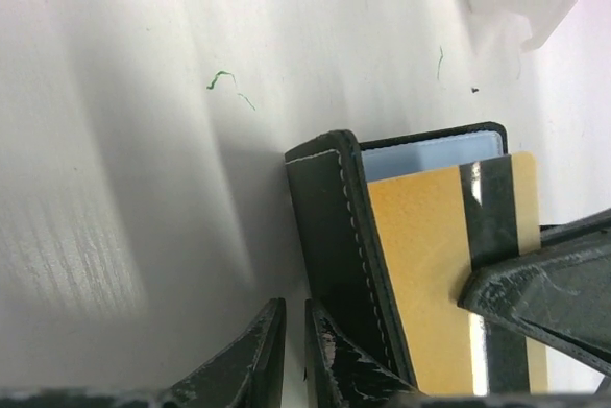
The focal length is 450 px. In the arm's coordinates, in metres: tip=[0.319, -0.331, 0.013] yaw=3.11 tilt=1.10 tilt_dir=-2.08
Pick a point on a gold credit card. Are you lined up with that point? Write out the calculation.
Gold credit card: at (418, 271)
Spot straight below the gripper: (292, 308)
Error right in the image ≈ 0.002 m
Error up in the image ≈ 0.012 m
Image right, in the arm's axes = (cos(yaw), sin(yaw)) = (cos(3.11), sin(3.11)) = (-1.000, 0.032)
Image up, in the arm's axes = (-sin(yaw), cos(yaw)) = (-0.032, -1.000)
Move = error right * image right + error up * image up = 0.002 * (-1.000, 0.032) + 0.012 * (-0.032, -1.000) = (-0.002, -0.012) m
New position = tip + move = (0.319, -0.331) + (-0.002, -0.012) = (0.317, -0.343) m
Distance to move = sqrt((-0.002)^2 + (-0.012)^2) = 0.012 m
Lined up (within 0.02 m)? 0.012 < 0.02, so yes
